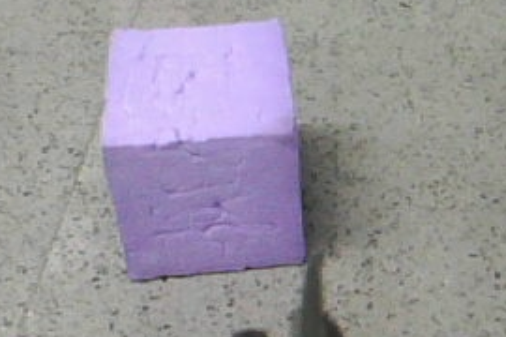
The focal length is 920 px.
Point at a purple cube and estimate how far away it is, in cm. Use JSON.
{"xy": [205, 148], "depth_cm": 27.1}
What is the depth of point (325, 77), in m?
0.382
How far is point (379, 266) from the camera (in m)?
0.304
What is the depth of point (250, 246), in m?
0.298
